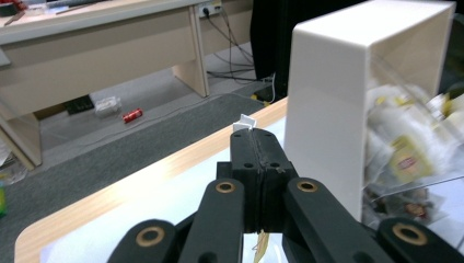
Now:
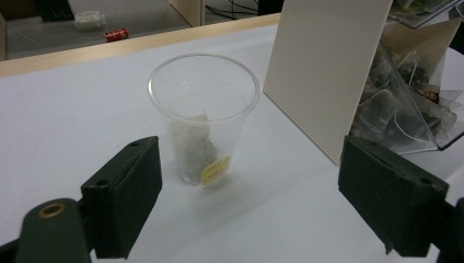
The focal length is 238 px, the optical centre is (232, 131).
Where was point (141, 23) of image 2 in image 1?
[152, 99]
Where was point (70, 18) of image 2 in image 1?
[91, 107]
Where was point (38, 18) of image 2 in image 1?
[65, 112]
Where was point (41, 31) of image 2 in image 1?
[67, 124]
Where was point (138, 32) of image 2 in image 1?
[151, 108]
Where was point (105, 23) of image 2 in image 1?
[121, 106]
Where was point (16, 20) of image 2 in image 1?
[47, 118]
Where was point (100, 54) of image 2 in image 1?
[137, 184]
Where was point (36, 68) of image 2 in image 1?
[90, 211]
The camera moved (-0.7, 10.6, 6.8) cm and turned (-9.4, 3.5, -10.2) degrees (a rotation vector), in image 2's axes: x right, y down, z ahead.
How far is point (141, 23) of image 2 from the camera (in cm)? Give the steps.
Match in image 1: (152, 99)
Lens distortion: small
Without the rotation = (152, 99) rotated by (9.4, -3.5, 10.2) degrees = (143, 41)
Parallax in y = 41 - 23 = 18 px
Pixels from centre = 41 - 131 = -90 px
Depth = (focal length * move down - pixels from centre * move ahead) / parallax = (238 * 10.6 - (-90) * 6.8) / 18 = (2522.8 - (-612)) / 18 = 3134.8 / 18 = 174.2 cm
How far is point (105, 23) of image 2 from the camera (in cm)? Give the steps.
Match in image 1: (121, 106)
Lens distortion: small
Without the rotation = (121, 106) rotated by (9.4, -3.5, 10.2) degrees = (108, 42)
Parallax in y = 42 - 23 = 19 px
Pixels from centre = 42 - 131 = -89 px
Depth = (focal length * move down - pixels from centre * move ahead) / parallax = (238 * 10.6 - (-89) * 6.8) / 19 = (2522.8 - (-605.2)) / 19 = 3128 / 19 = 164.6 cm
